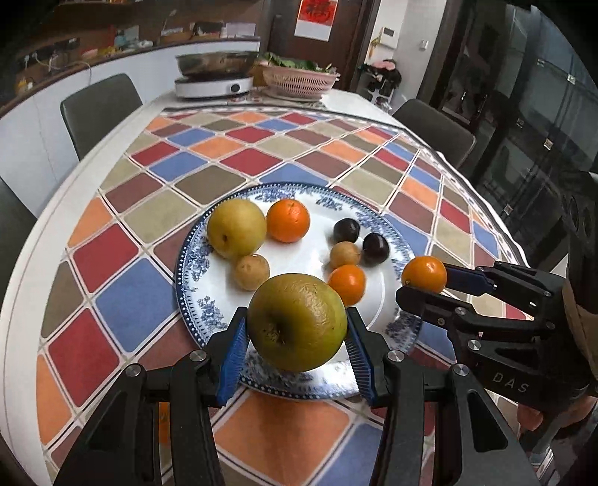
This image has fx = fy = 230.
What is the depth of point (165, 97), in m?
0.533
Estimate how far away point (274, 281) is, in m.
0.100
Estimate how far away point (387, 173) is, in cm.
35.2
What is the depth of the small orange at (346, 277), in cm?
17.1
